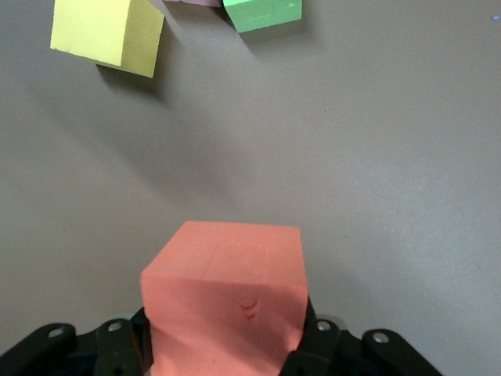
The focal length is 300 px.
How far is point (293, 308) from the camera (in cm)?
10.9
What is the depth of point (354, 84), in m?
0.285
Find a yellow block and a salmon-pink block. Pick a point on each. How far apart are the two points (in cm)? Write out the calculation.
Yellow block: pixel (115, 33), depth ~ 24.1 cm
Salmon-pink block: pixel (225, 287), depth ~ 10.9 cm
Gap in the image plane ~ 18.9 cm
Depth gap = 24.1 - 10.9 = 13.2 cm
Distance = sqrt(gap in the image plane**2 + depth gap**2) = sqrt(18.9**2 + 13.2**2) = 23.1 cm
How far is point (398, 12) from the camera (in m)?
0.269
